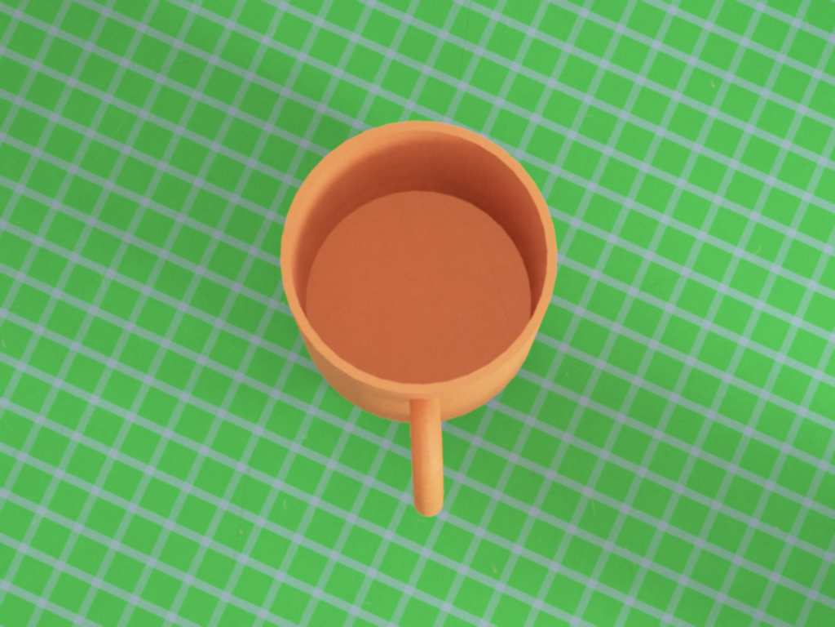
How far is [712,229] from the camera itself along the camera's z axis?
81.6 cm

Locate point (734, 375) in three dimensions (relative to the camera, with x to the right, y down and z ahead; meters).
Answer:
(0.117, 0.023, 0.808)

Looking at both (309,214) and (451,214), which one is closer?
(309,214)

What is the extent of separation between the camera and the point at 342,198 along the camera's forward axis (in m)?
0.776

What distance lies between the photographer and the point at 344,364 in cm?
70.2

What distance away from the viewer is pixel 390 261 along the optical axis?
0.810 m

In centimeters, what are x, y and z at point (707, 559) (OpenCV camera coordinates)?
(10.6, 8.9, 79.9)

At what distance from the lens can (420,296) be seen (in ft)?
2.652

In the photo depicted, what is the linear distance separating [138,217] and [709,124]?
0.216m

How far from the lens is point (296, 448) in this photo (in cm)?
80.5

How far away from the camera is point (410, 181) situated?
2.610 ft

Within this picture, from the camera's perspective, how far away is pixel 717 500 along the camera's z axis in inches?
31.58

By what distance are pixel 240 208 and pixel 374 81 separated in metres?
0.070

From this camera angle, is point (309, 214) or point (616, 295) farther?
point (616, 295)

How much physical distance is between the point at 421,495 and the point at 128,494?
0.439ft

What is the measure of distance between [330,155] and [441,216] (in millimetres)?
109

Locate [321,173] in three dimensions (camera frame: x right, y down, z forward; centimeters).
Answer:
(-3.1, -4.5, 71.0)

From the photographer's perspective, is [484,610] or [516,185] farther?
[484,610]

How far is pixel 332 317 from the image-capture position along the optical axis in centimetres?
80.7

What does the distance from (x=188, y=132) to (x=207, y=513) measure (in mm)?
142

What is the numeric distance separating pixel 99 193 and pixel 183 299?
51 millimetres
